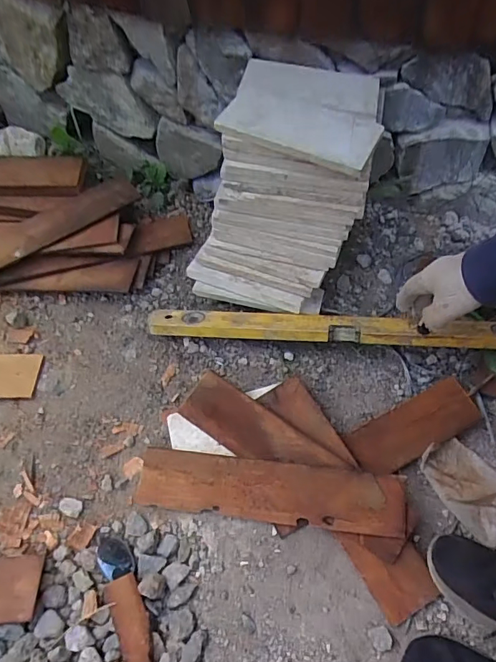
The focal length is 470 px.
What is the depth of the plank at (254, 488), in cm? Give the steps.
Endpoints: (140, 475), (407, 508)
True size ≈ 35.5 cm
Size in the image = √((407 − 140)² + (508 − 475)²) = 269 px
Distance from the camera = focal length × true size / size in the image = 470 × 35.5 / 269 = 62.0 cm
